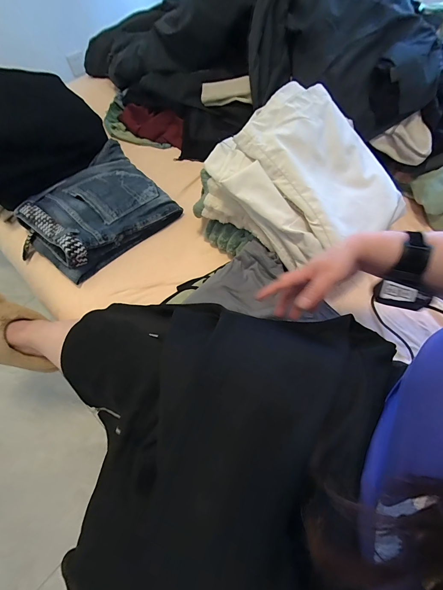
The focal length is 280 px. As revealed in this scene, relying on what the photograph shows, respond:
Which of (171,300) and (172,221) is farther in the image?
(172,221)

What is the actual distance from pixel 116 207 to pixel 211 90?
451 mm

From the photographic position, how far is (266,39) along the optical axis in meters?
0.635

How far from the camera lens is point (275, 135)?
0.503 m

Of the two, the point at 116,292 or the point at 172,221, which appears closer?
the point at 116,292

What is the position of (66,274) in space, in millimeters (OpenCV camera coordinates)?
(-347, -47, 623)

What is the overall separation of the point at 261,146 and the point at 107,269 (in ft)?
1.388

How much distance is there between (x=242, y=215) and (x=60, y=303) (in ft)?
1.512

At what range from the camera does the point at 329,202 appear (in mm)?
517

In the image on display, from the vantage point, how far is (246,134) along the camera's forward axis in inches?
19.68

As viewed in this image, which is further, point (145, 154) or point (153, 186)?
point (145, 154)

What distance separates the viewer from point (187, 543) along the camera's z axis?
297 millimetres

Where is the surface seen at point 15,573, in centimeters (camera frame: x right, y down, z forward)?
(-55.8, 75.5, 75.2)

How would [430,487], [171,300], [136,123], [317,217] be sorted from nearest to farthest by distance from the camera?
[430,487] < [317,217] < [171,300] < [136,123]

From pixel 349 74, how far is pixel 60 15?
71.88 inches

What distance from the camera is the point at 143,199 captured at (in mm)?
678

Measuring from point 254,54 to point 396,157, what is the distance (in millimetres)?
424

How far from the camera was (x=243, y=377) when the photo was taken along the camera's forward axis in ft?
1.187

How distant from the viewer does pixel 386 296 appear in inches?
14.38

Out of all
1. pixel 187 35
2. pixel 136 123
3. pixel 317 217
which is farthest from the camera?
pixel 136 123

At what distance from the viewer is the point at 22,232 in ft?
2.253

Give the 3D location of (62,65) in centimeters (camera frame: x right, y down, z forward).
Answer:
(-96.2, -138.9, 167.9)

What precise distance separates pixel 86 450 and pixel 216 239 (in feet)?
2.614
